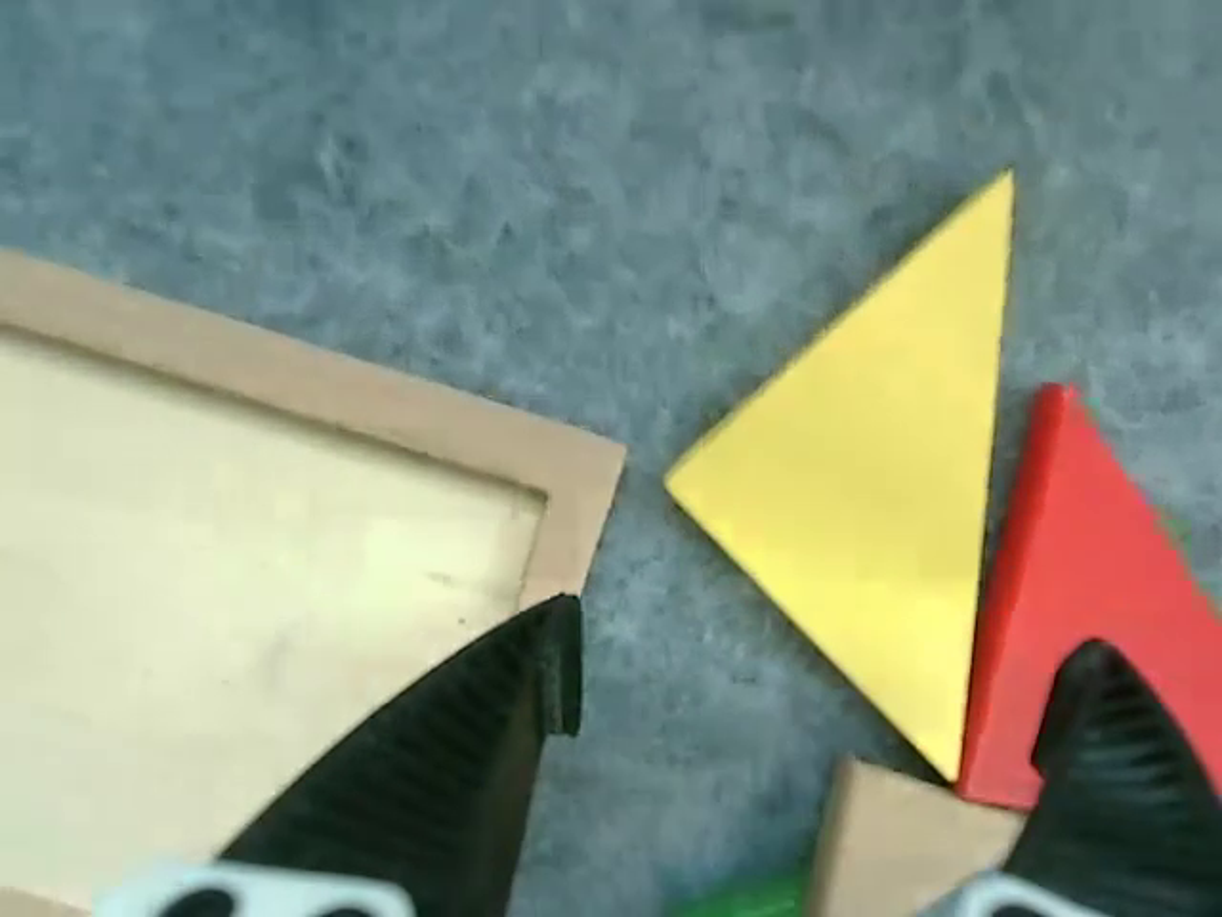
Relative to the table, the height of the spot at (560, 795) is 0 centimetres.
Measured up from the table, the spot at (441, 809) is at 6 centimetres.
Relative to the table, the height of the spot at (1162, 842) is 7 centimetres.
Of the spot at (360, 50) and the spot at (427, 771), the spot at (427, 771) is higher.
